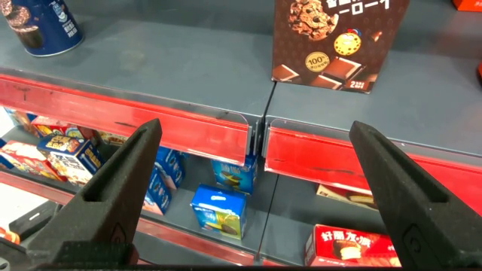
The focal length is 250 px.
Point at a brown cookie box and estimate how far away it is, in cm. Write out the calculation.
Location: (340, 38)
Opposite edges: (274, 41), (390, 46)
Span in pixels = sqrt((390 - 274)^2 + (46 - 41)^2) = 116 px
True span: about 9.2 cm
Depth = focal length * true span / span in pixels = 250 * 9.2 / 116 = 19.8 cm
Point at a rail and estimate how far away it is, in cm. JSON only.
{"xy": [188, 120], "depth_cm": 23.5}
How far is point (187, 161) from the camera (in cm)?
61.4
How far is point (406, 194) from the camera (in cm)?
8.2
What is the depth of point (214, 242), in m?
0.51
